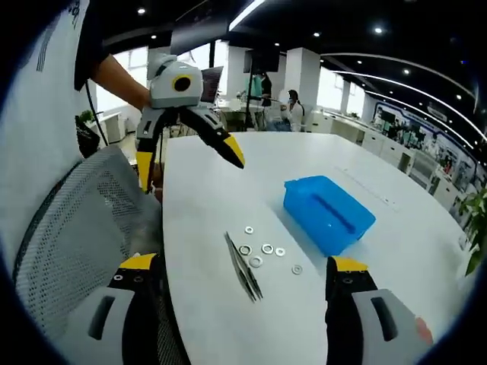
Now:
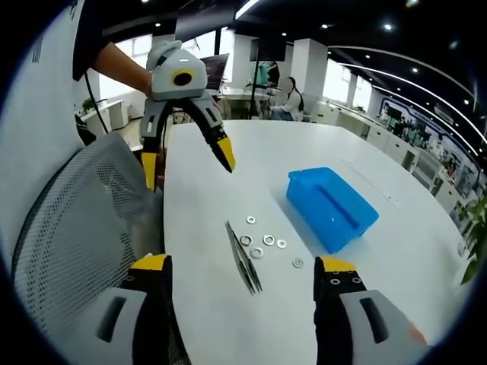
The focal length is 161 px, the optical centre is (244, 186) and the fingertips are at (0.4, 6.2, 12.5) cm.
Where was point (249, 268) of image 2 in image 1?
[249, 276]
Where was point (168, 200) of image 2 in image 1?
[167, 212]
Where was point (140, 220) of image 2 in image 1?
[140, 233]
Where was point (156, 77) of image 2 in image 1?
[155, 86]
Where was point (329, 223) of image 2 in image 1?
[326, 230]
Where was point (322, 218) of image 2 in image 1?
[319, 225]
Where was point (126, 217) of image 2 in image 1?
[126, 230]
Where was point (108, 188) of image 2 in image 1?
[108, 200]
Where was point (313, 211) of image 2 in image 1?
[309, 219]
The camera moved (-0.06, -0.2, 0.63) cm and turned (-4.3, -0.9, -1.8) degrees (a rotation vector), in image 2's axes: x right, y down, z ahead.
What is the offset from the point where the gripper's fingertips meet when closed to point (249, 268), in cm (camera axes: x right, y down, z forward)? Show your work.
In image 1: (249, 276)
Lens distortion: too large to triangulate
Depth ≈ 19.5 cm
Right of the camera ≈ 0.6 cm
Down from the camera ≈ 10.9 cm
Offset = (right, down, depth) - fingertips = (0.6, 10.9, 19.5) - (0.4, 6.2, 12.5) = (0.2, 4.7, 7.0) cm
Would the fingertips close on that exact spot? no
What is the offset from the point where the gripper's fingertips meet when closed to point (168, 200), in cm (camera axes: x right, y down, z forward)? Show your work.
In image 1: (167, 212)
Lens distortion: small
Corrected for the turn = (167, 212) rotated by (4.3, 0.9, 1.8) degrees = (170, 197)
Shift in y = 197 - 200 = -3 px, too small to triangulate
Depth ≈ 28.0 cm
Right of the camera ≈ -14.4 cm
Down from the camera ≈ 2.6 cm
Offset = (right, down, depth) - fingertips = (-14.4, 2.6, 28.0) - (0.4, 6.2, 12.5) = (-14.8, -3.6, 15.5) cm
Would the fingertips close on that exact spot? no
